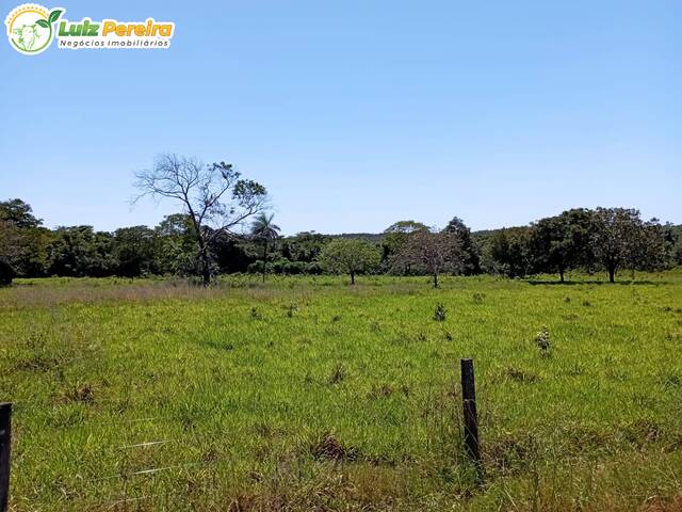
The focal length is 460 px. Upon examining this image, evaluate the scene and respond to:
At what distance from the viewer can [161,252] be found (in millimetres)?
70188

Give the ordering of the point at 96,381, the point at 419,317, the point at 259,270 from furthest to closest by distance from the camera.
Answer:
the point at 259,270 → the point at 419,317 → the point at 96,381

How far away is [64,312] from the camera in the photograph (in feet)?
57.5

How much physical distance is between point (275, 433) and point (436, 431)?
83.1 inches

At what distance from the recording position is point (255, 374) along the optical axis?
9.30m

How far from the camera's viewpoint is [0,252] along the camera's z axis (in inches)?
1540

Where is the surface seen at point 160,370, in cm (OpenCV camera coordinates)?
(-375, 238, 958)

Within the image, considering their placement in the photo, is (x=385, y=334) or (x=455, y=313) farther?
(x=455, y=313)

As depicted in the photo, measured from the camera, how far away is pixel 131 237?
72.3 metres

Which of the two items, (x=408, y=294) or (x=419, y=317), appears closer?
(x=419, y=317)

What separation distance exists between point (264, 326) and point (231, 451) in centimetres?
935

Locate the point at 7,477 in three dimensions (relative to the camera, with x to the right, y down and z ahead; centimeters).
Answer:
(-221, 147, 306)

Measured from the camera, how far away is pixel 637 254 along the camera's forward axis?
44.9 metres

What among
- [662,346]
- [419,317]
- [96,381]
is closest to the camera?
[96,381]

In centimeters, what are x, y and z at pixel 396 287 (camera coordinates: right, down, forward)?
(398, 224, 3278)

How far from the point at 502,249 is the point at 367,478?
62.3 m

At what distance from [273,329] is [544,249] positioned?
44547 millimetres

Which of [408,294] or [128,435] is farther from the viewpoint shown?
[408,294]

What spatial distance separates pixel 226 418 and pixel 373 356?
4778 millimetres

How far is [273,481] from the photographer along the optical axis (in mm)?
4379

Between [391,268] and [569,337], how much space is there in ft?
193

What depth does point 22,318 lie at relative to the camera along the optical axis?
1605 centimetres

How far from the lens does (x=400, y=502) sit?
423cm
